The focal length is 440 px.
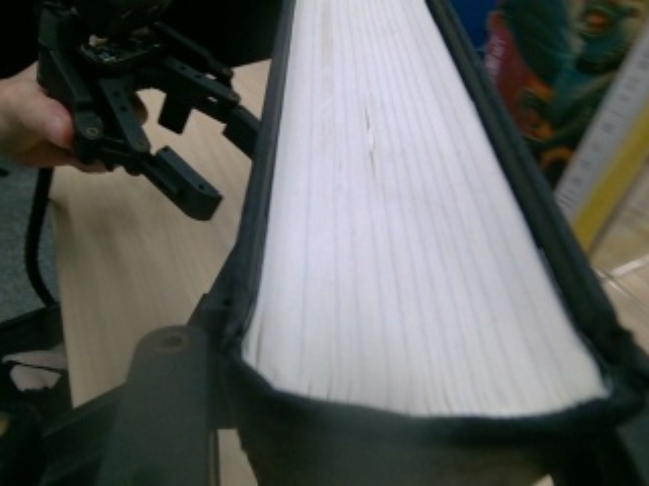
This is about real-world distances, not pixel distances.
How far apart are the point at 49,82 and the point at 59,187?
19.2 cm

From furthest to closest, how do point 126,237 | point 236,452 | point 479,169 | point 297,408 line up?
point 126,237
point 236,452
point 479,169
point 297,408

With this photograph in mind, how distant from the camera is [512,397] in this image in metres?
0.06

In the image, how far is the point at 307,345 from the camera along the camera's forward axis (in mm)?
66

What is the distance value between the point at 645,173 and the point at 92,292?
13.72 inches

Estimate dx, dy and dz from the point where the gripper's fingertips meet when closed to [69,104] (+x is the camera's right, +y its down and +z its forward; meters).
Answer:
(-0.140, -0.078, 0.114)

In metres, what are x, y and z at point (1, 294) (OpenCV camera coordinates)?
(-0.880, 0.141, 1.185)

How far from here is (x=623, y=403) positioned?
2.30 inches

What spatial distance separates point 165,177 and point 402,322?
0.621 ft

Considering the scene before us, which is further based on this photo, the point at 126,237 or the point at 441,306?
the point at 126,237

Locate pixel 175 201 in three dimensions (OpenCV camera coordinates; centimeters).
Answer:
(-7.8, -2.2, 22.9)

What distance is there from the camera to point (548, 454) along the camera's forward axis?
63mm

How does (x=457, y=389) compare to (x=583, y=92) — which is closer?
(x=457, y=389)

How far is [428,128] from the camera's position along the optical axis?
0.10 m

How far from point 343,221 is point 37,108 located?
0.779ft

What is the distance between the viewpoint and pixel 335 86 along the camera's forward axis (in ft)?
0.36

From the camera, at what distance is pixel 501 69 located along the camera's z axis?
0.24m

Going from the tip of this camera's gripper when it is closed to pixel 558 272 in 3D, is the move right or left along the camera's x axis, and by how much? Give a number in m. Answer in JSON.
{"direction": "right", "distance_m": 0.031}

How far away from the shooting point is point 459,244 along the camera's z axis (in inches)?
3.08

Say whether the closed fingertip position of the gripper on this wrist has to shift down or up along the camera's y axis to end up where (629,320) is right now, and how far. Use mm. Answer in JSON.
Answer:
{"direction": "down", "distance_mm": 44}

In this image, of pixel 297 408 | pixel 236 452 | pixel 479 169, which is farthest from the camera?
pixel 236 452

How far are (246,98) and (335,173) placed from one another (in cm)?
44.0

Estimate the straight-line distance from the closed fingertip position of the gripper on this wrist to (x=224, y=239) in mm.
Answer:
247

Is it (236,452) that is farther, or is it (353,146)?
(236,452)

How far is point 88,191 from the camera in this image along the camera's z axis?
0.39m

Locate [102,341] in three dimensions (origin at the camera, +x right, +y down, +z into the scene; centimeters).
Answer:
(-14.4, 6.4, 28.4)

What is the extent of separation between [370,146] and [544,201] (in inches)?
1.41
